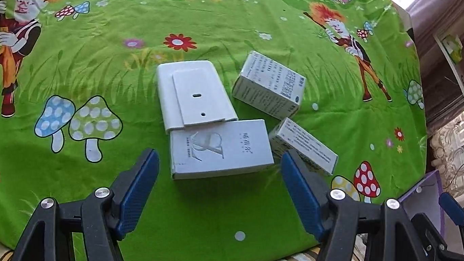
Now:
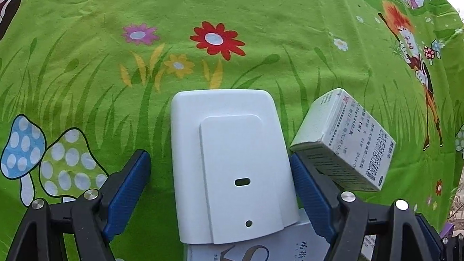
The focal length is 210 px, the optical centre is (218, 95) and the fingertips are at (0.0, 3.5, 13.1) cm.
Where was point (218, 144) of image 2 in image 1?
[183, 81]
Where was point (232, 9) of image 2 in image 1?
[187, 25]
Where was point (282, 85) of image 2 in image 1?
[221, 61]
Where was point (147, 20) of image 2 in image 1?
[136, 36]
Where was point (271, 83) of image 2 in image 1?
[215, 61]
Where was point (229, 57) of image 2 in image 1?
[187, 50]
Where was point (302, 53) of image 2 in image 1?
[235, 44]
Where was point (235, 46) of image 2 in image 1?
[190, 44]
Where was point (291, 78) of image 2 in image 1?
[227, 58]
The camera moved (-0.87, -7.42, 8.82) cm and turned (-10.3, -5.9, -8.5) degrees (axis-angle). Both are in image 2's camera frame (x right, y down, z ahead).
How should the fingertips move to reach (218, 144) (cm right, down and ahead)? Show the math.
Same point in image 1: (183, 81)
Lens distortion: small
Without the rotation = (183, 81) rotated by (10.3, 5.9, 8.5) degrees = (210, 39)
Shift in y = 39 - 144 = -105 px
Pixels from centre = 39 - 95 = -56 px
Depth = (focal length * move down - pixels from centre * move ahead) / shift = (210 * (-7.42) - (-56) * 8.82) / (-105) = (-1558.2 - (-493.92)) / (-105) = -1064.28 / (-105) = 10.1 cm
Right of the camera = (x - centre x) * depth / focal length = (218 - 218) * 10.1 / 210 = 0.0 cm
Down from the camera = (y - centre y) * depth / focal length = (144 - 95) * 10.1 / 210 = 2.4 cm
Offset = (right, down, depth) - fingertips = (0.0, 2.4, 10.1) - (0.0, 3.5, 13.1) = (0.0, -1.1, -3.0) cm
Between the fingers? maybe
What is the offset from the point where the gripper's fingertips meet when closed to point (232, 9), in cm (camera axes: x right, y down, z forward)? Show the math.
Same point in image 1: (187, 25)
Lens distortion: small
Without the rotation = (187, 25) rotated by (10.3, 5.9, 8.5) degrees = (222, -22)
Shift in y = -22 - 9 = -31 px
Pixels from centre = -22 - 95 = -117 px
Depth = (focal length * move down - pixels from centre * move ahead) / shift = (210 * (-7.42) - (-117) * 8.82) / (-31) = (-1558.2 - (-1031.94)) / (-31) = -526.26 / (-31) = 17.0 cm
Right of the camera: about 1.2 cm
Down from the camera: about -7.4 cm
Offset = (right, down, depth) - fingertips = (1.2, -7.4, 17.0) - (0.0, 3.5, 13.1) = (1.2, -10.9, 3.9) cm
Between the fingers? no
